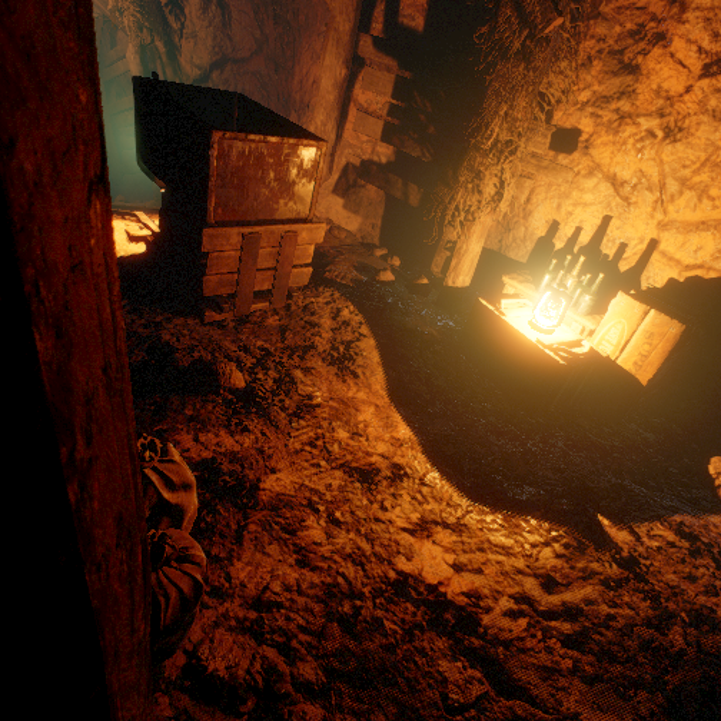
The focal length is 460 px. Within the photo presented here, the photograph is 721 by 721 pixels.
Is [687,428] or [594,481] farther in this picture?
[687,428]

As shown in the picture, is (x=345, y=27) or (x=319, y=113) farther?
(x=319, y=113)

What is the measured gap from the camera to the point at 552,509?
2964mm

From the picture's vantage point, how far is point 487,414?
3.95 meters

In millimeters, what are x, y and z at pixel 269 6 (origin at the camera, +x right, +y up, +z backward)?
(-1376, 5384, -7009)

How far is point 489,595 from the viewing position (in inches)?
95.5

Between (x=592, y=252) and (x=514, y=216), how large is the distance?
970 mm

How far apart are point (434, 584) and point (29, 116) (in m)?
2.56

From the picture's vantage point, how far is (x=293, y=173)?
3.82 m

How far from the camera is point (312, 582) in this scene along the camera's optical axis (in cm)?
235

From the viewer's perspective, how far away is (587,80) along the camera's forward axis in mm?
4143

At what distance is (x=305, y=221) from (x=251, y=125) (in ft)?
4.06

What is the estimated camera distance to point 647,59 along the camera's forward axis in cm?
370

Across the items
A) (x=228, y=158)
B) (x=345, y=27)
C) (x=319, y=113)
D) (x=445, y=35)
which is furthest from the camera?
(x=319, y=113)

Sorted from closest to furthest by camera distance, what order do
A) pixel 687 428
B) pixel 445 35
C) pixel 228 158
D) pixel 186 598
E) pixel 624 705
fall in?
pixel 186 598
pixel 624 705
pixel 228 158
pixel 687 428
pixel 445 35

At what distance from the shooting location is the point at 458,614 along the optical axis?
2.33 meters

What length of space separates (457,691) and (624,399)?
2957 mm

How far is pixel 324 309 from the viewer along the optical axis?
4.47m

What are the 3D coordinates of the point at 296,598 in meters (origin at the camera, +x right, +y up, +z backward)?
(-0.31, -1.18, -2.27)

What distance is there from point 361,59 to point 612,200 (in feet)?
11.8

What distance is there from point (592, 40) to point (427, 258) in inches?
114

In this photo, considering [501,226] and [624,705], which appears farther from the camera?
[501,226]

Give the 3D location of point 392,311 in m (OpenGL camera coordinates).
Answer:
(0.34, 0.52, -4.80)
